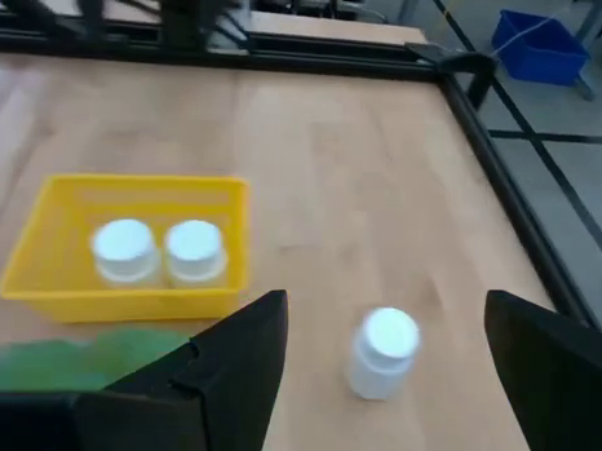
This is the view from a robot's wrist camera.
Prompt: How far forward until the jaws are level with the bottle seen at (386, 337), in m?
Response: 0.131 m

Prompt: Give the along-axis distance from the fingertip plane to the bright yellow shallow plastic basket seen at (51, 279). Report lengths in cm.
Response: 17.9 cm

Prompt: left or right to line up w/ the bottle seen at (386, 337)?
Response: right

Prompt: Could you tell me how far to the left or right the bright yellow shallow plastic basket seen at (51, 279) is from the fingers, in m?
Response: 0.227 m left

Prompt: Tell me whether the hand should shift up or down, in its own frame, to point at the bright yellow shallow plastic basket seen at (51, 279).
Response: down

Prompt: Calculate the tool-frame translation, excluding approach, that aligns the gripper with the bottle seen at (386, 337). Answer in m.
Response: 0.016 m right and 0.099 m down

